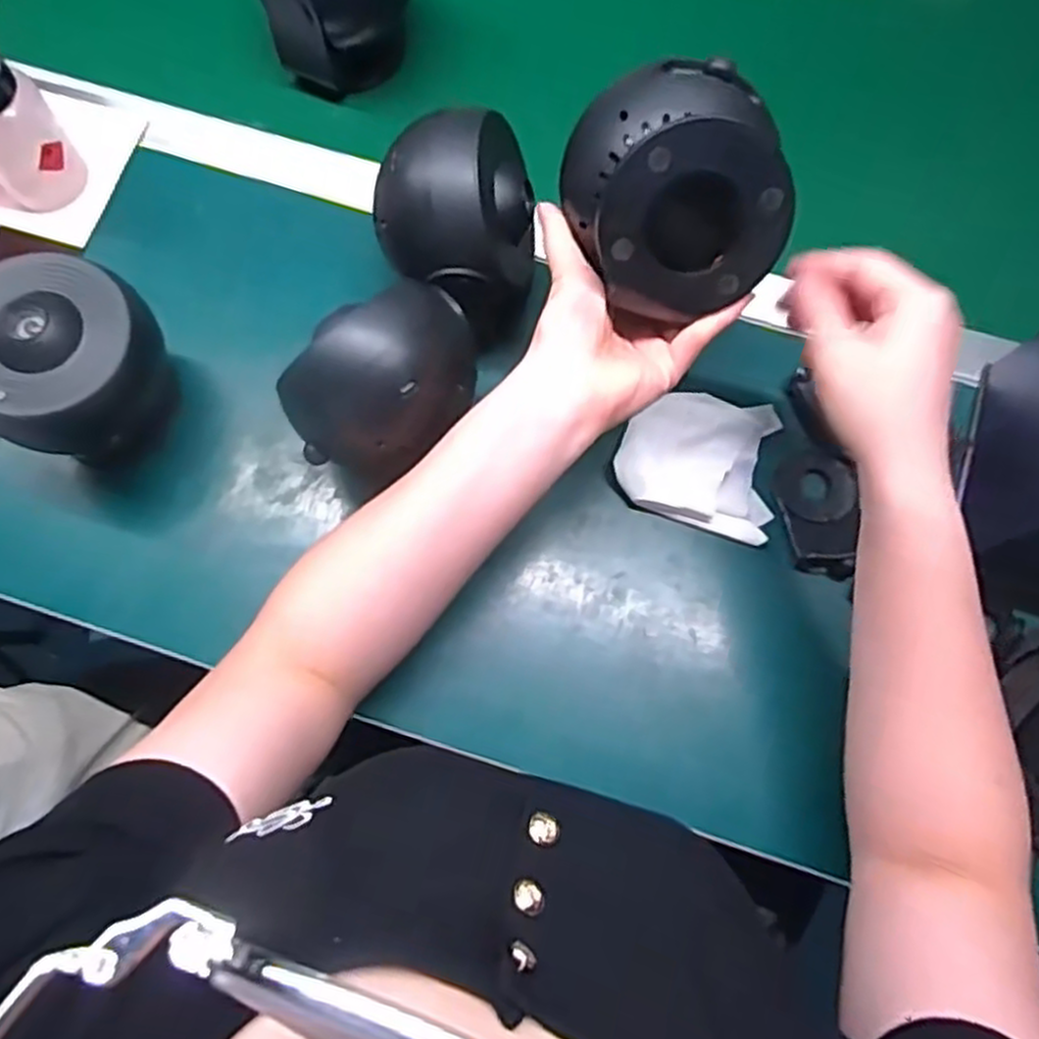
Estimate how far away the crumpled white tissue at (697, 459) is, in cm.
53.7
